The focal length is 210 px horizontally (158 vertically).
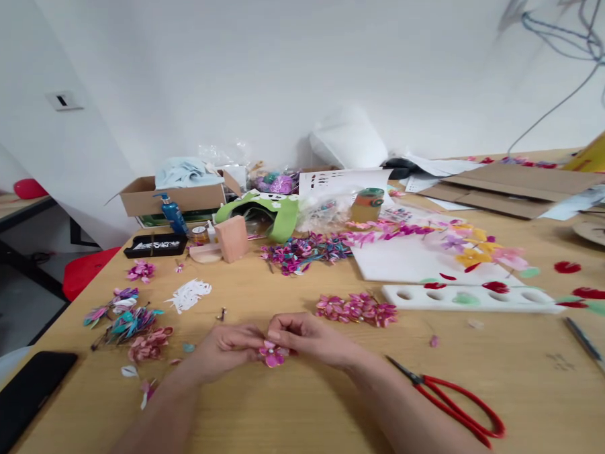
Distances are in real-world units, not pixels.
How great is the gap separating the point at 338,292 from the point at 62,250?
2.43 m

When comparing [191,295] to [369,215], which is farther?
[369,215]

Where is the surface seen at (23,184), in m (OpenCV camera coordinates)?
(-1.482, -0.312, 0.767)

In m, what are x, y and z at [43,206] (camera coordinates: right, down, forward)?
(-1.487, -0.164, 0.866)

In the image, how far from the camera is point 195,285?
17.22 inches

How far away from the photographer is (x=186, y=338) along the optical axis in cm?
33.5

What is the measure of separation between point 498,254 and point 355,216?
0.28 meters

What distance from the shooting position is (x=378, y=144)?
3.584 feet

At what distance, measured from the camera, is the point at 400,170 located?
108.2 cm

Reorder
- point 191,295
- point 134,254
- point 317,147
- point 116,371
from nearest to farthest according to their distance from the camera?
1. point 116,371
2. point 191,295
3. point 134,254
4. point 317,147

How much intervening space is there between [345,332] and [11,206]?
69.39 inches

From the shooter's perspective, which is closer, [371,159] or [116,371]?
[116,371]

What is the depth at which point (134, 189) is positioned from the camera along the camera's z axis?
2.123 feet

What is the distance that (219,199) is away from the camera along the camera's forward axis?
2.041ft

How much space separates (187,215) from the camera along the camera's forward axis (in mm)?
651

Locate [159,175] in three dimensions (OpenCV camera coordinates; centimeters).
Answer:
(-49.7, -24.2, 63.7)

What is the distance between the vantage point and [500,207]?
0.83 meters

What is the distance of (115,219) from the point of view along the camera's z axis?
3.569 ft

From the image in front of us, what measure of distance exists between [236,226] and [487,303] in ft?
1.62

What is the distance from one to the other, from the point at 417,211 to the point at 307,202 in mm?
371

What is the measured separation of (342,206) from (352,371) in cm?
49.4

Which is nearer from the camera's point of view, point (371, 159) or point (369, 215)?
point (369, 215)

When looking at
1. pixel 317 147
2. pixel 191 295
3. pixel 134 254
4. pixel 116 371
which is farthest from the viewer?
pixel 317 147
